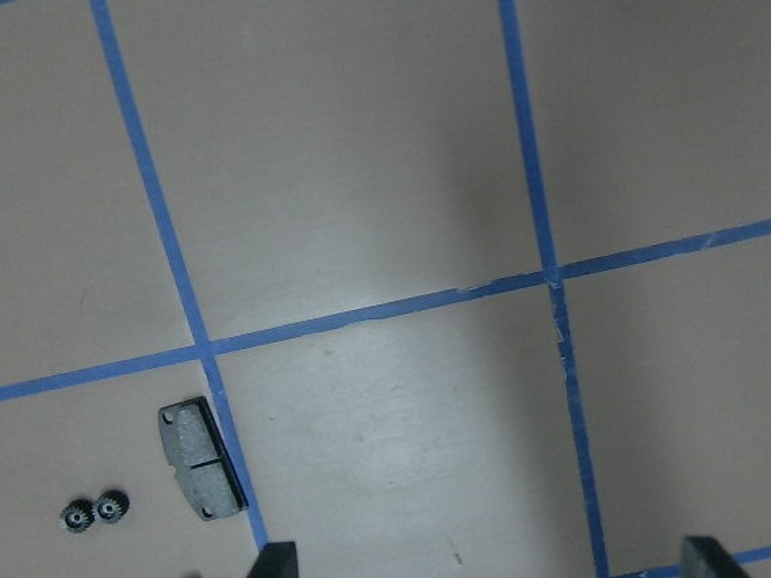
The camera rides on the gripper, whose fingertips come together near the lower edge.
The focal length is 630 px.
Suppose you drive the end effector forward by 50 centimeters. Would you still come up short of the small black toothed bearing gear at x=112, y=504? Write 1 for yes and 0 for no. 0
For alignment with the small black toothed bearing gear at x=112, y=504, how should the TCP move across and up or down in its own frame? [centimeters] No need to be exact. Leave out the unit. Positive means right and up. -24, -10
